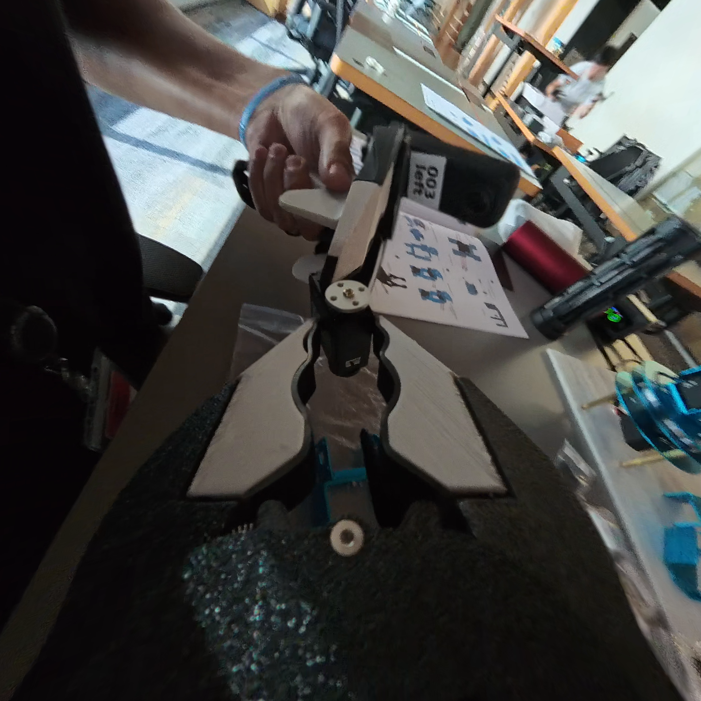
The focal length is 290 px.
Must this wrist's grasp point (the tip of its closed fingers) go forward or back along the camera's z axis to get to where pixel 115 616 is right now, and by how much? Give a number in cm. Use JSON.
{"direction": "back", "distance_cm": 10.7}

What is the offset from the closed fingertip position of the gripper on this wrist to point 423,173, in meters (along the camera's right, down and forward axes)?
(0.059, -0.124, 0.080)

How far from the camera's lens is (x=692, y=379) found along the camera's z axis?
0.31 m

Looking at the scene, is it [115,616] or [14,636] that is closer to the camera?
[115,616]

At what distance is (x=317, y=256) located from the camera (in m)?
0.22

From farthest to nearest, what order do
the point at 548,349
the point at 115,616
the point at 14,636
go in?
the point at 548,349, the point at 14,636, the point at 115,616

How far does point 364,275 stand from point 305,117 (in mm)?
121

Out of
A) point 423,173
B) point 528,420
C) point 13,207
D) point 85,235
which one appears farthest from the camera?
point 528,420

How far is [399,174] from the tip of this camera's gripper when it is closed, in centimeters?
11.7

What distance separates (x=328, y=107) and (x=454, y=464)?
0.24m

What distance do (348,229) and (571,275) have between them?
0.52m

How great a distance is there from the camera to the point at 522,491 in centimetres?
6.3

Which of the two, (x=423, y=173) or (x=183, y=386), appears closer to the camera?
(x=183, y=386)

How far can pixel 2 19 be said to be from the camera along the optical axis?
0.12 metres

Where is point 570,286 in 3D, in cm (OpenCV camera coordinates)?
(30.8, -8.9, 41.1)

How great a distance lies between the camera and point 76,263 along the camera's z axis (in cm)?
17.6

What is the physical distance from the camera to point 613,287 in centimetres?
36.7

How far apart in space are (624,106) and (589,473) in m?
7.09

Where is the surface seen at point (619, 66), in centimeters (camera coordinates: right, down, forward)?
(447.7, -472.0, 489.7)

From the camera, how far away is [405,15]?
3042mm

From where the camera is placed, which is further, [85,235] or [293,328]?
[293,328]

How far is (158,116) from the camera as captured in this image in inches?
62.00

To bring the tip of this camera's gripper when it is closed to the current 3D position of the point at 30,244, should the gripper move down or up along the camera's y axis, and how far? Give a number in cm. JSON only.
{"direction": "up", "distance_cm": 3.9}

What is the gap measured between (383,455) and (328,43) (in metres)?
3.04

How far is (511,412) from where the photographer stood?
31.3 centimetres

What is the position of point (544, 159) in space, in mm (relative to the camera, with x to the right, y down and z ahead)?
(1461, -1436, 2209)

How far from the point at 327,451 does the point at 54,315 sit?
0.575ft
